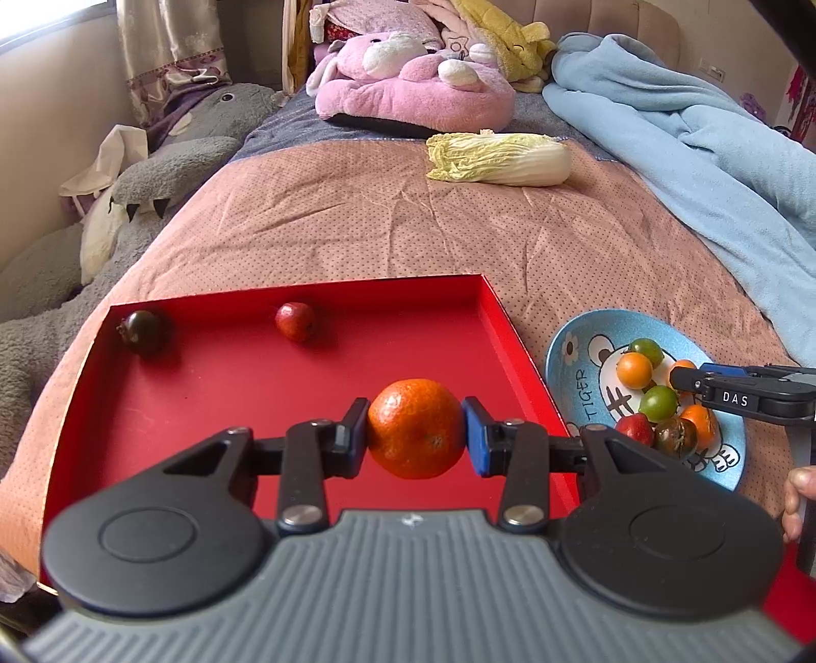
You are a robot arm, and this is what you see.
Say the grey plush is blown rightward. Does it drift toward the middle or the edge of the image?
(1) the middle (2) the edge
1
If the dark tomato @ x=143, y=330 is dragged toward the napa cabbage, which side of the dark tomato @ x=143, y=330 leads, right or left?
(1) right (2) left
1
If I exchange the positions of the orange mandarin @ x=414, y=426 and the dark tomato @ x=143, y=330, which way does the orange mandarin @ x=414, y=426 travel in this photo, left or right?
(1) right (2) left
2
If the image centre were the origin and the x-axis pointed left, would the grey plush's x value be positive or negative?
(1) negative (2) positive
2
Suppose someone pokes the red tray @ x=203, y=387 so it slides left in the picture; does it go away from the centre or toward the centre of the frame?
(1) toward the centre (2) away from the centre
2
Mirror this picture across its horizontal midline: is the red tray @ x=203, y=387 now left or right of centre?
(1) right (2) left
2
